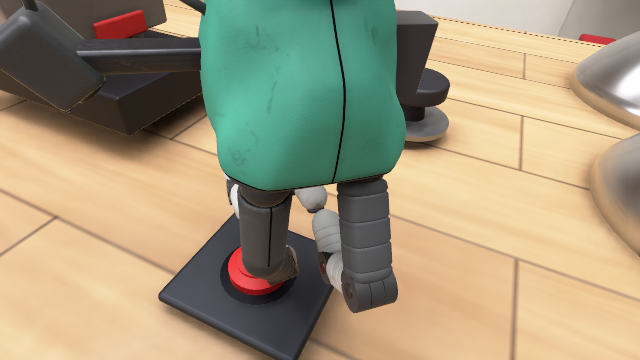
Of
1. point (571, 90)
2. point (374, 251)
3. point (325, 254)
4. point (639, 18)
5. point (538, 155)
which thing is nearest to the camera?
point (374, 251)

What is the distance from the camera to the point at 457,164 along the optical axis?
0.381 m

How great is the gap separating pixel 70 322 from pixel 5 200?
0.498 feet

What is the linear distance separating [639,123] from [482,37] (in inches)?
13.59

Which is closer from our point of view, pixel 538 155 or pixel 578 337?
pixel 578 337

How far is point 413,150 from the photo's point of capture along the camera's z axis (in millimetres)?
397

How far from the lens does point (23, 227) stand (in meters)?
0.284

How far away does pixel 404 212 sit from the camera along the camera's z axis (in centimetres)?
32.1

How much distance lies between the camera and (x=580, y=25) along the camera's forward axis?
168.8 centimetres

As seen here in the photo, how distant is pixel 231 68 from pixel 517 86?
55.3 centimetres

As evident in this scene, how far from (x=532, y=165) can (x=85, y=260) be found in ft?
1.387

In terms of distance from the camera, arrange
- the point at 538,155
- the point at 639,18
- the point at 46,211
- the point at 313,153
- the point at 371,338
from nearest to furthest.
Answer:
1. the point at 313,153
2. the point at 371,338
3. the point at 46,211
4. the point at 538,155
5. the point at 639,18

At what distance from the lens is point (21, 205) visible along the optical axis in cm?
30.2

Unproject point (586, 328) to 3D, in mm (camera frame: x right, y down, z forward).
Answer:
(179, 100, 244)

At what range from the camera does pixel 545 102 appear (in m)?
0.507

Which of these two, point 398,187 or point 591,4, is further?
point 591,4

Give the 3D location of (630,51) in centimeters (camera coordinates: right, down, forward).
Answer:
(41.4, -17.1, 48.4)

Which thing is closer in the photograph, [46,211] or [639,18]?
[46,211]

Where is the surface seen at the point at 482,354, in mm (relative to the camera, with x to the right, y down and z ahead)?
(101, 109, 226)

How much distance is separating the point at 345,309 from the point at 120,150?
27.8 centimetres

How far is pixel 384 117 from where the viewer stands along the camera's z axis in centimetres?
10.8

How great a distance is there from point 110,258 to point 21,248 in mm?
68

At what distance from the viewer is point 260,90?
0.102m
